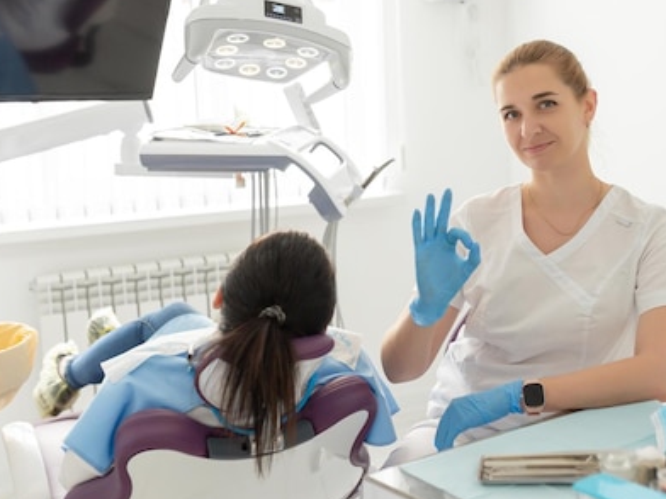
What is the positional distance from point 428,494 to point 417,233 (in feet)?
1.98

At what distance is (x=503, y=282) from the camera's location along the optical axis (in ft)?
6.19

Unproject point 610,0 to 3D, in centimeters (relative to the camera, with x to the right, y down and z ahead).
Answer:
(87, -78, 313)

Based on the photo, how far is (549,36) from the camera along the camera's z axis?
11.4ft

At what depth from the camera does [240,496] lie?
160 cm

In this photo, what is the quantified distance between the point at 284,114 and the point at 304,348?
215cm

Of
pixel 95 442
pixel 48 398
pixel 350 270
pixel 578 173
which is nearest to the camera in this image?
pixel 95 442

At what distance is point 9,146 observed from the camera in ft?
6.75

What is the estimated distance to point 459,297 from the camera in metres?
1.93

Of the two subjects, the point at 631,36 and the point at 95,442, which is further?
the point at 631,36

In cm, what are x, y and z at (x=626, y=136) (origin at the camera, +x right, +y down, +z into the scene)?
(91, -35, 311)

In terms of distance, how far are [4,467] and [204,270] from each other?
0.86 metres

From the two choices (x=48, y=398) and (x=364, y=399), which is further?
(x=48, y=398)

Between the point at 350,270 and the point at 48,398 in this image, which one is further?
the point at 350,270

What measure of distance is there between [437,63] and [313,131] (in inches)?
49.9

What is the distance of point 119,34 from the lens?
2060mm

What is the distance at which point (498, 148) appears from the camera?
3834 millimetres

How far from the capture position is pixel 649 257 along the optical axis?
1804mm

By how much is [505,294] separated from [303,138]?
2.58ft

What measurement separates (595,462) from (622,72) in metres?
2.10

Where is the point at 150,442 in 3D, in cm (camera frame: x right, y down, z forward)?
(-26, 28, 149)

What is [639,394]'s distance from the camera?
1689 mm

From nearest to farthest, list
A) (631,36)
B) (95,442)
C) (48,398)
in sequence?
(95,442)
(48,398)
(631,36)
